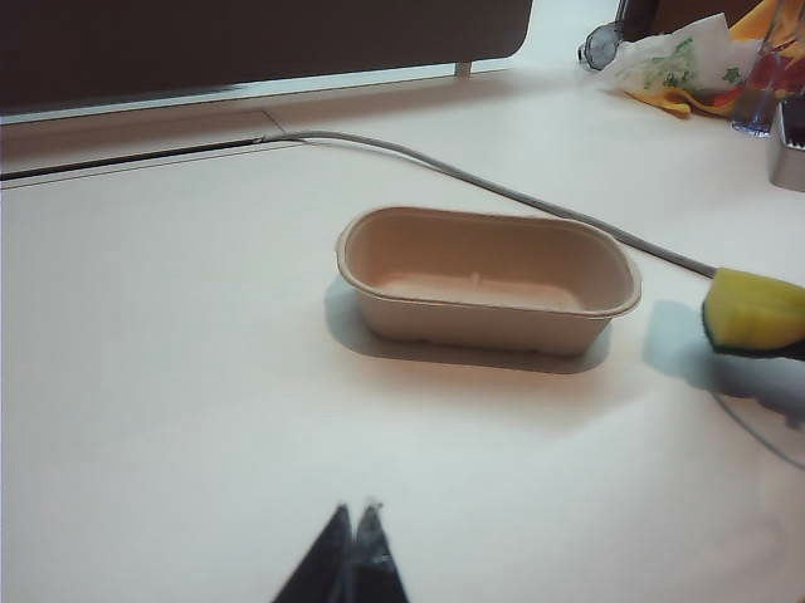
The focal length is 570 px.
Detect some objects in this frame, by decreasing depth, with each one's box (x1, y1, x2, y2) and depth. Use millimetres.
1. crumpled plastic bag: [601, 14, 761, 116], 730 mm
2. black monitor: [0, 0, 531, 114], 551 mm
3. yellow sponge: [703, 269, 805, 358], 319 mm

